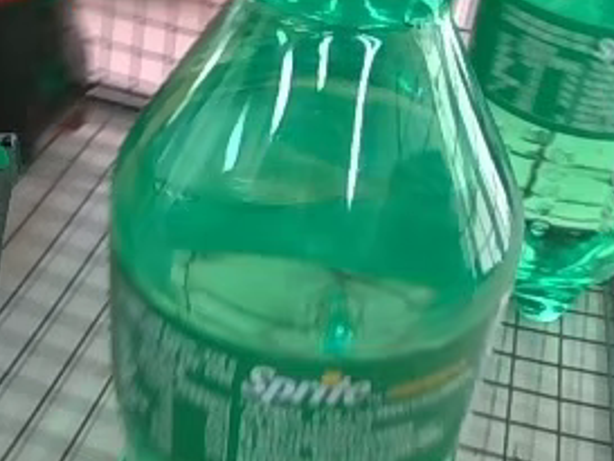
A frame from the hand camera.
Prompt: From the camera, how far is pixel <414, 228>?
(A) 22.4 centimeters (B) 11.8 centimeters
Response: B

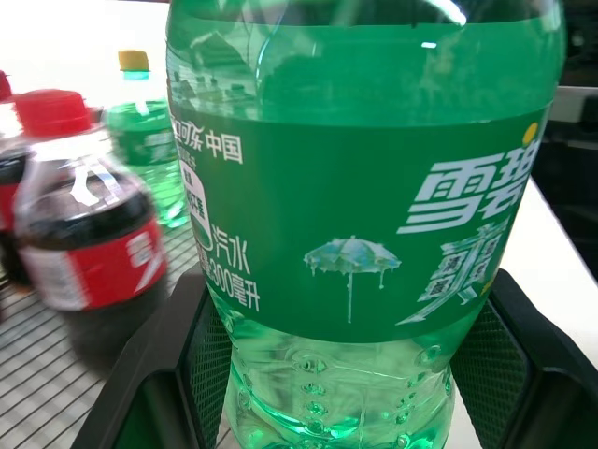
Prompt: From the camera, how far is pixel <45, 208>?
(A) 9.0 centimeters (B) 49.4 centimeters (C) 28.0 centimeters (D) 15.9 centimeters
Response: D

